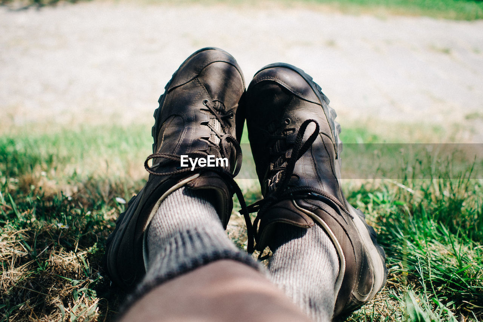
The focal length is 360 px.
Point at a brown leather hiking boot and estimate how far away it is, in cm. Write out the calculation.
Position in the image: (308, 177)
Edges: (262, 70), (360, 305)
Span in the image = √((360 − 262)² + (305 − 70)²) = 255 px
True span ≈ 27.1 cm
Depth = focal length × true span ÷ span in the image = 360 × 27.1 ÷ 255 = 38.3 cm
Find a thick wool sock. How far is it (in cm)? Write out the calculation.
Position in the image: (186, 239)
Edges: (133, 299), (217, 214)
Span in the image = √((217 − 133)² + (299 − 214)²) = 120 px
True span ≈ 8.5 cm
Depth = focal length × true span ÷ span in the image = 360 × 8.5 ÷ 120 = 25.5 cm
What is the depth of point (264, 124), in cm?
46.5
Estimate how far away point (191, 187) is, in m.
0.32
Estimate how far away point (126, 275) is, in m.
0.31
